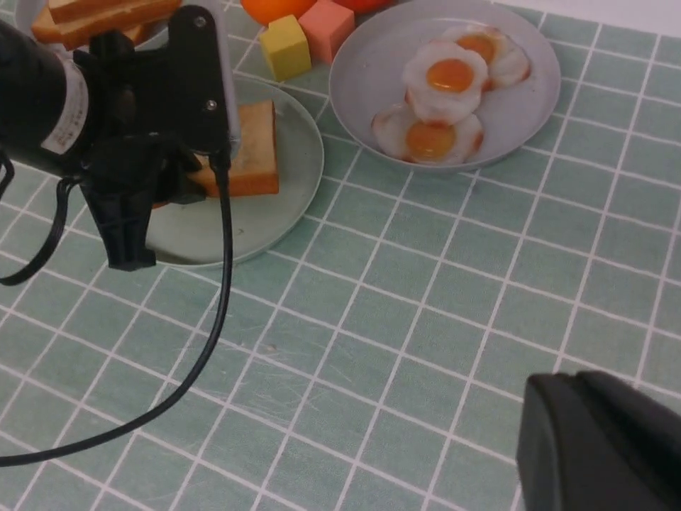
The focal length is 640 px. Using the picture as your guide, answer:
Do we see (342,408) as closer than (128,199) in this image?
No

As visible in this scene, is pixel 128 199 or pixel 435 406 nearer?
pixel 128 199

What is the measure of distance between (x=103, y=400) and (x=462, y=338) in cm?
25.5

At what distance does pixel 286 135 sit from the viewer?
542mm

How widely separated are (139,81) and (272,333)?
20.4 centimetres

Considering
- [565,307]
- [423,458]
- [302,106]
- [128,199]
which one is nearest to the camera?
[128,199]

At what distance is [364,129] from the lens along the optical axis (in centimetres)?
53.9

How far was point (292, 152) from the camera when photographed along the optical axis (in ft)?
1.749

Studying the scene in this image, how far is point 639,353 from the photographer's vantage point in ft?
1.415

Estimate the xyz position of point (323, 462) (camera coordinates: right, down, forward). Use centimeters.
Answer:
(-1.1, 13.3, 41.2)

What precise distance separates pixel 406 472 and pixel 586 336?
0.152 meters

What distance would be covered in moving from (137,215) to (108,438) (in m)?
0.166

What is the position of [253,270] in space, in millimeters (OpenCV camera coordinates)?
(-66, 12, 487)

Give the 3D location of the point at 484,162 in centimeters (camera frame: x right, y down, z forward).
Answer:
(10.9, -7.1, 49.5)

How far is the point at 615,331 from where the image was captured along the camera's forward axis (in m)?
0.440

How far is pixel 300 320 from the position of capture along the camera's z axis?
463 mm

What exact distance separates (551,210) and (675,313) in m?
0.110

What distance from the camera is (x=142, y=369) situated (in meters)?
0.455

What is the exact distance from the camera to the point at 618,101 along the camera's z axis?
538mm

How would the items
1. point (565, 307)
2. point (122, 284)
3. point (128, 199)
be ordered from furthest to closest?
point (122, 284), point (565, 307), point (128, 199)

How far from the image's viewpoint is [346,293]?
0.472 metres

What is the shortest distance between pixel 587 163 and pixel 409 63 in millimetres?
168

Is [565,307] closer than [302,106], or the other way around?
[565,307]
